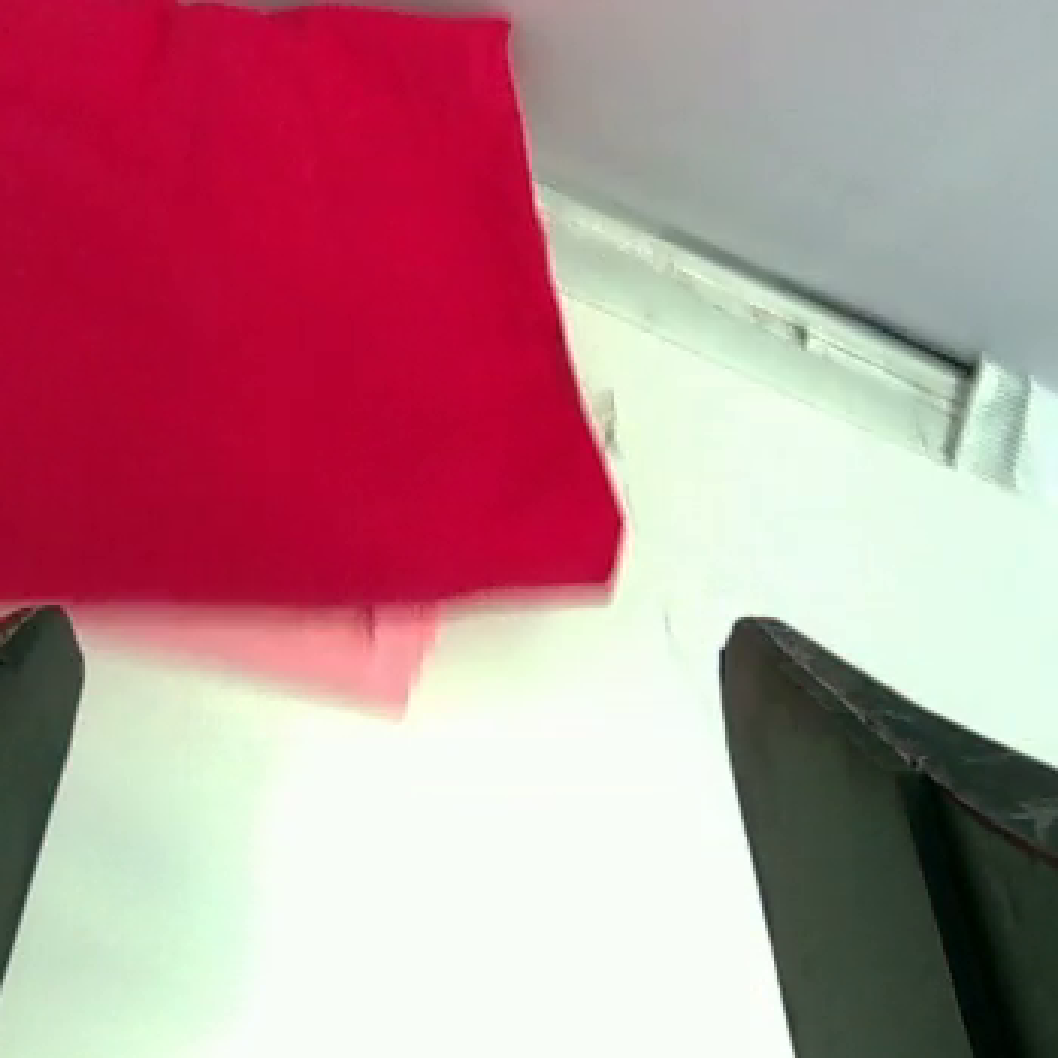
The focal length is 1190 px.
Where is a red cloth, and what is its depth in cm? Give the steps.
Position in the image: (188, 312)
Opposite edges: (191, 4), (191, 600)
Apparent span = 600 - 4 = 596 px
Actual span ≈ 18.1 cm
Distance = focal length × actual span / apparent span = 1190 × 18.1 / 596 = 36.1 cm
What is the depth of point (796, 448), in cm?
43.1
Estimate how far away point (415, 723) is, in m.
0.369
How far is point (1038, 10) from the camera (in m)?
0.323
